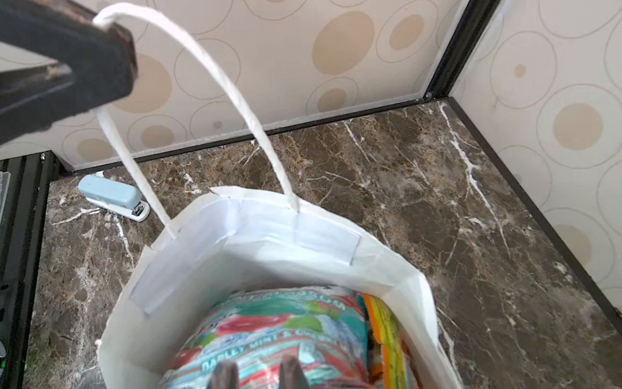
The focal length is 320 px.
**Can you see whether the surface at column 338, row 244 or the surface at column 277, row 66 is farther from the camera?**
the surface at column 277, row 66

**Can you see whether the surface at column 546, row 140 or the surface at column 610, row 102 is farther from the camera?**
the surface at column 546, row 140

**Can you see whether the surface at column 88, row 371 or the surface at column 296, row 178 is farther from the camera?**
the surface at column 296, row 178

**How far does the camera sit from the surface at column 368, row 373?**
190 millimetres

